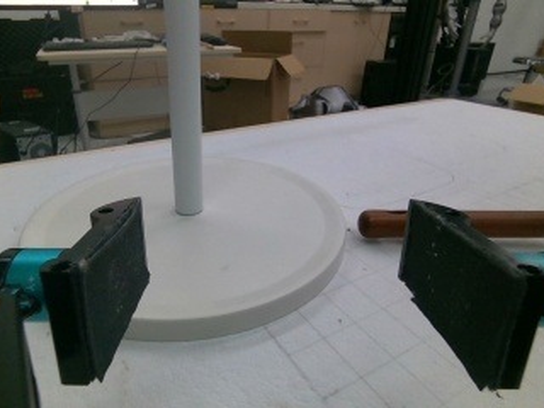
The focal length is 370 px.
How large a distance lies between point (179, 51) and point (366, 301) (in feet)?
0.56

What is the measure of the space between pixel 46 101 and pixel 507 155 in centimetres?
268.4

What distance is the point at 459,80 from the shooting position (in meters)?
3.84

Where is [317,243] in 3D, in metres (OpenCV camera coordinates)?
(0.027, 0.024, 0.226)

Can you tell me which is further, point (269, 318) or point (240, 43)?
point (240, 43)

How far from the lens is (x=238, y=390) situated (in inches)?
5.79

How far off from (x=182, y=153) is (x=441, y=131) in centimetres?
38.6

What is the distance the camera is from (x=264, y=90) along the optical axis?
230.8 cm

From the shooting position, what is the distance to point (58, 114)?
2398mm

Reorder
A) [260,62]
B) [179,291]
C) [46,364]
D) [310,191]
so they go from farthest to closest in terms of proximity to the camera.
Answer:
1. [260,62]
2. [310,191]
3. [179,291]
4. [46,364]

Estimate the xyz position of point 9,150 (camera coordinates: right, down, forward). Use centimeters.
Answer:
(-106.0, -21.7, 139.1)

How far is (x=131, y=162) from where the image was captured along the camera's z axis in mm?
360

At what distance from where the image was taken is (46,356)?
0.15m

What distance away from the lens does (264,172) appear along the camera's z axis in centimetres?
31.8

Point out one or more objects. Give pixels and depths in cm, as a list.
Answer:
- handle (524,223): 24.8 cm

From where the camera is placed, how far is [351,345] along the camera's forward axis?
0.561ft

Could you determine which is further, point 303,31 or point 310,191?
point 303,31

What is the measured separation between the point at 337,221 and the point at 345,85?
339.9 cm
